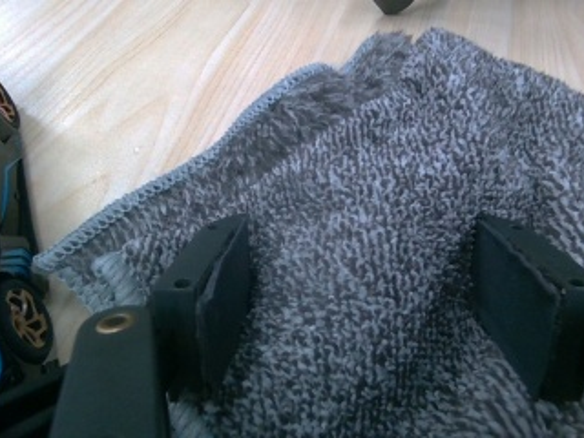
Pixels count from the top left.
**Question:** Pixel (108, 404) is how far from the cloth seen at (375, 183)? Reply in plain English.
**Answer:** The distance separating the cloth seen at (375, 183) and pixel (108, 404) is roughly 78 millimeters.

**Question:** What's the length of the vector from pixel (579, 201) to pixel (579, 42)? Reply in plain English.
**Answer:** The distance of pixel (579, 201) from pixel (579, 42) is about 128 millimeters.

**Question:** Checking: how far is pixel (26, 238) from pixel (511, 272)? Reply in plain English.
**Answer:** The vector from pixel (26, 238) to pixel (511, 272) has a length of 134 millimeters.

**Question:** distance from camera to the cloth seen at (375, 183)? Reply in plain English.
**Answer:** In camera coordinates, the cloth seen at (375, 183) has a depth of 106 millimeters.

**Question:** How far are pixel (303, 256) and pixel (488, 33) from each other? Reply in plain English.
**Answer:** From pixel (303, 256) to pixel (488, 33) it is 159 millimeters.

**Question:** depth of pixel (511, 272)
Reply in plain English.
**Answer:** Measured from the camera, pixel (511, 272) is 76 millimeters away.

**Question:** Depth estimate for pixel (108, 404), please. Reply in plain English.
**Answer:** The picture puts pixel (108, 404) at a depth of 52 millimeters.

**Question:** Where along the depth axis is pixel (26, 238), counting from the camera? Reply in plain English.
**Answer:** In this image, the depth of pixel (26, 238) is roughly 126 millimeters.

